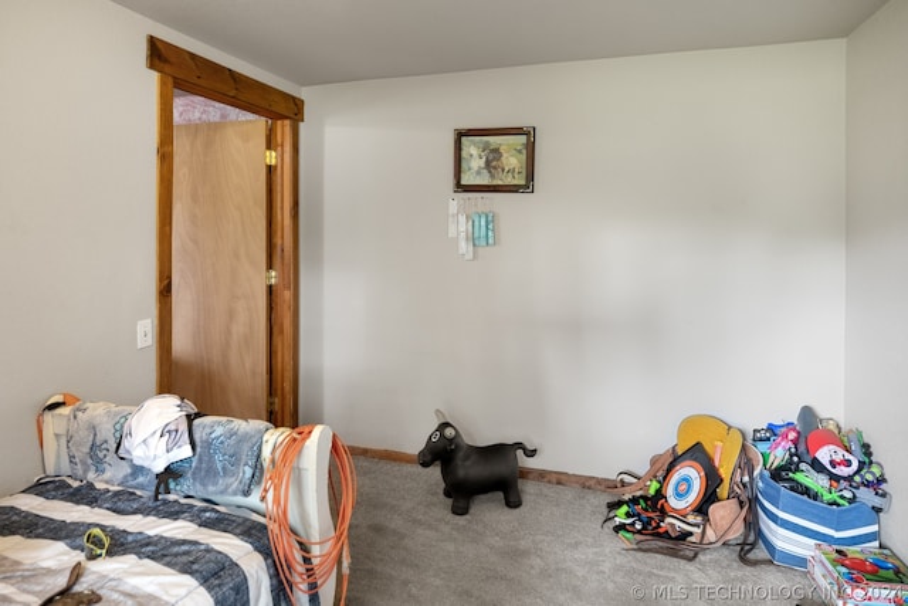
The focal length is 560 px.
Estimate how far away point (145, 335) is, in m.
2.441
